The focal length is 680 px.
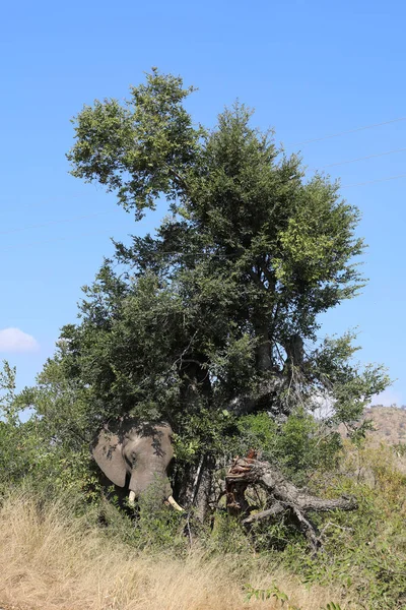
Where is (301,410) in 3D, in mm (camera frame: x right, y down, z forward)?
(2165, 2298, 14805)

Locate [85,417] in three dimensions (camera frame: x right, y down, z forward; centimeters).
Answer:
(-268, 257, 1549)

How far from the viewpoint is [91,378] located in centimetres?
1520

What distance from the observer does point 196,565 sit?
10656 mm

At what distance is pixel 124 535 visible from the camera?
42.5ft

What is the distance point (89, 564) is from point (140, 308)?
246 inches

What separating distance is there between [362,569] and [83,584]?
4.53 metres

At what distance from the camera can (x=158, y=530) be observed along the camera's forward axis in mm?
12906

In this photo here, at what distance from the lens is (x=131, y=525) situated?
1349 centimetres

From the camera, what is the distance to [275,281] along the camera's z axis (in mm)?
15961

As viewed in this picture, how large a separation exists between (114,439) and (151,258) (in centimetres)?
442

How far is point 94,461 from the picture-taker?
1578 centimetres

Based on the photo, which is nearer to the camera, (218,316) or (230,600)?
(230,600)

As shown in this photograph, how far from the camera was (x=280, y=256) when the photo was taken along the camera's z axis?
616 inches

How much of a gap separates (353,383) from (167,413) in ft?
14.1

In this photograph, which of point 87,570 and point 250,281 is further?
point 250,281

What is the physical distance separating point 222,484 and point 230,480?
2047 mm

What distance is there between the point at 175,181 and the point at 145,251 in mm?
1847

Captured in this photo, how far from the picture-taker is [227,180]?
15461 mm

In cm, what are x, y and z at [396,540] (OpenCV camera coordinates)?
(339, 412, 1187)
